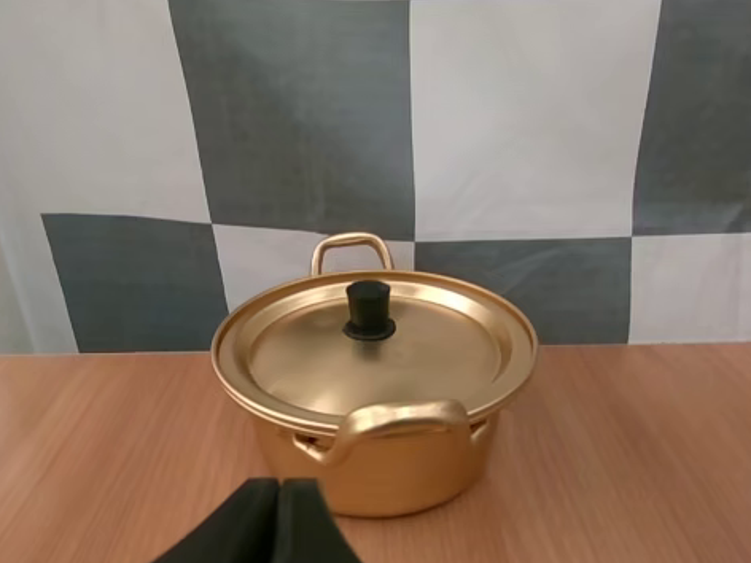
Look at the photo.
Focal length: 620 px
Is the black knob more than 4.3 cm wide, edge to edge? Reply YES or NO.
NO

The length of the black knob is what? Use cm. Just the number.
3.1

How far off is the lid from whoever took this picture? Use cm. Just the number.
32.6

